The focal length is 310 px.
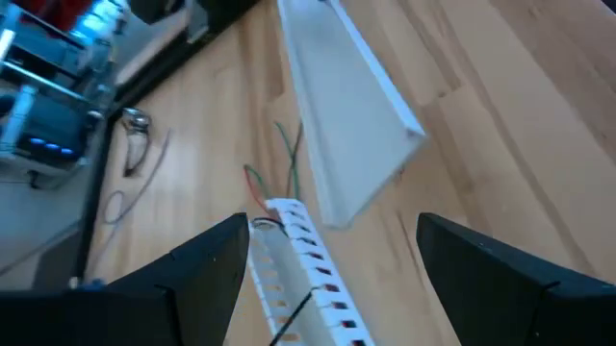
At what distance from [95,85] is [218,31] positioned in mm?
3716

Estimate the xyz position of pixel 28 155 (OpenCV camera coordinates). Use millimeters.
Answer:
(-2655, -193, 2904)

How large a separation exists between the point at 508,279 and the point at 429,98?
9.16 inches

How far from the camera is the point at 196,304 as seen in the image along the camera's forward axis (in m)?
0.067

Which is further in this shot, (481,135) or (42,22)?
(42,22)

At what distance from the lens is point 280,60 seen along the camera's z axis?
0.413m

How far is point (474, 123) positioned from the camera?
0.242 meters

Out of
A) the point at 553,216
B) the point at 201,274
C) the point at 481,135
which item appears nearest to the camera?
the point at 201,274

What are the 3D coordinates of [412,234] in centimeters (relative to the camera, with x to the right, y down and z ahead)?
(7.9, 4.6, 24.1)

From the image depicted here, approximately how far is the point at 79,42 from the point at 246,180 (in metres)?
4.391

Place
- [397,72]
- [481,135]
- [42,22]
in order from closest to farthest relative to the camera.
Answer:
[481,135] < [397,72] < [42,22]

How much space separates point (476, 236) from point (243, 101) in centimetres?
39.1

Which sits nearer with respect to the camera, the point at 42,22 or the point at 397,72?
the point at 397,72

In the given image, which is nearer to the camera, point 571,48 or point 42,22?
point 571,48

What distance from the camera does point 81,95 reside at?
3.433m

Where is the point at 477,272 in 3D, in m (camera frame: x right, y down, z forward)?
(0.041, 0.024, 0.076)

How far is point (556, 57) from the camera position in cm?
22.5

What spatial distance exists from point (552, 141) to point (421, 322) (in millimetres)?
153

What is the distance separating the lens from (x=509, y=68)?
0.241 meters

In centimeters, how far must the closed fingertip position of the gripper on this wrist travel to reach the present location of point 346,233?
16.9

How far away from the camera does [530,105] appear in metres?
0.224

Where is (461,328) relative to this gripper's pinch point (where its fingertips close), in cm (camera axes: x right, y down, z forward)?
(3.1, 2.2, -2.6)

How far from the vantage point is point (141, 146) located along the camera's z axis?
565 mm

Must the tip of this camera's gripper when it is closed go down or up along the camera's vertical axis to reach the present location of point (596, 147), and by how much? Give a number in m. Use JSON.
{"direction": "up", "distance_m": 0.037}

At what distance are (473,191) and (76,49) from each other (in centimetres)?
460.1

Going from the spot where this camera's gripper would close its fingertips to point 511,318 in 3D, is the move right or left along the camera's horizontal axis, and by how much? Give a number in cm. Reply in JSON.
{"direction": "right", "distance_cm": 3.3}

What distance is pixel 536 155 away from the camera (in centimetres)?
21.1
